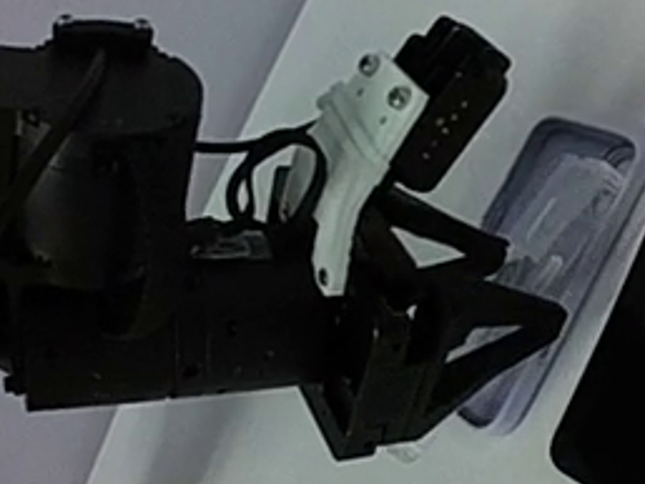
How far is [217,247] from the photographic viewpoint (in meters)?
0.29

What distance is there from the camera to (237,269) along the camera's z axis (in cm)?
28.5

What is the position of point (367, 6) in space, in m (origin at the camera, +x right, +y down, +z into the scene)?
(0.031, -0.172, 0.614)

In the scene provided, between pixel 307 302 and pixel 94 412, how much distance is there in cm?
45.6

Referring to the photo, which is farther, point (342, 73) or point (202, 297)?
point (342, 73)

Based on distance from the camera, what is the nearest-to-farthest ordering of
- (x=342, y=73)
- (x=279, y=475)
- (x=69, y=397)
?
(x=69, y=397) < (x=279, y=475) < (x=342, y=73)

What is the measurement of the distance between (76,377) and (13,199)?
2.66 inches

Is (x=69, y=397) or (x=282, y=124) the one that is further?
(x=282, y=124)

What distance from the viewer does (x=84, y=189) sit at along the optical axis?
0.22 m

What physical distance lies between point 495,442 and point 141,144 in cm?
23.0

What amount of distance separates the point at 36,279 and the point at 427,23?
1.220ft

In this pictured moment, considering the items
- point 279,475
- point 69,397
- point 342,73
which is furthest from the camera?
point 342,73

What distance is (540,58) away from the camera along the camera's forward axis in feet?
1.47

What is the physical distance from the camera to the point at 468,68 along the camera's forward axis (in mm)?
255

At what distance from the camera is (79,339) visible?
26.0 centimetres

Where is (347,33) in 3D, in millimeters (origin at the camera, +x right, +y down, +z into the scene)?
(17, -153, 622)

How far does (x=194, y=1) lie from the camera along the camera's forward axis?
0.67 meters

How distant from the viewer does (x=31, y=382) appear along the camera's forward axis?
0.26m

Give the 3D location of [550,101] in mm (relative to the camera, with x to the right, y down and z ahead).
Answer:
(117, -73, 430)

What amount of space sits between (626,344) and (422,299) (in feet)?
0.34

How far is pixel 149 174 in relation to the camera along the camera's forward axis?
0.750ft

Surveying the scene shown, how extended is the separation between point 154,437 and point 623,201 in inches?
15.48
